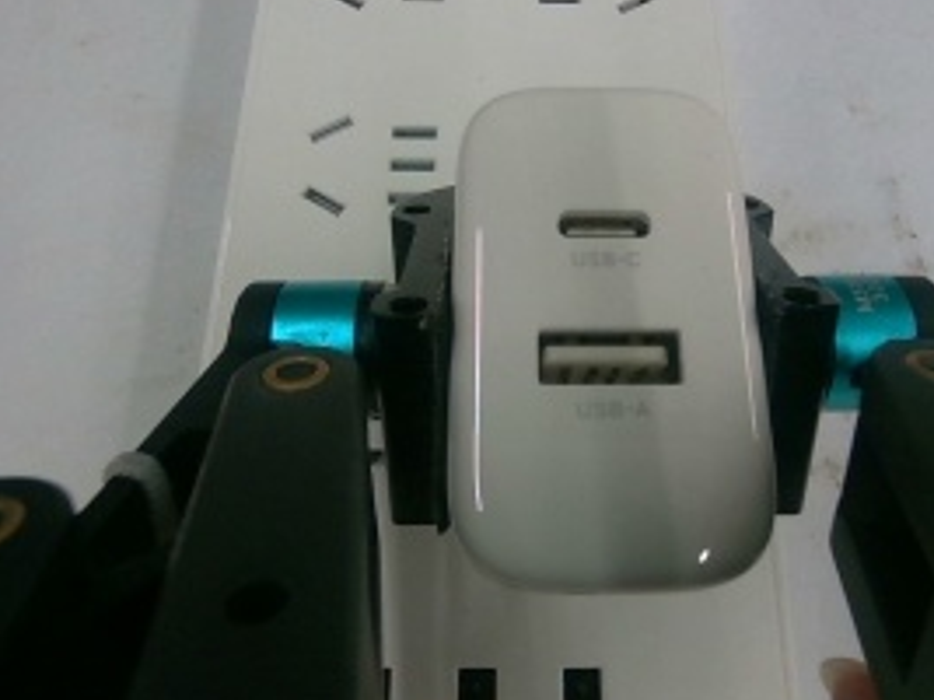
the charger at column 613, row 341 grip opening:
3cm.
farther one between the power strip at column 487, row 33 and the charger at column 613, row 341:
The power strip.
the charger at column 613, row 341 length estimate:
6cm.
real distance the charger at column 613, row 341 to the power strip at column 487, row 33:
7cm.
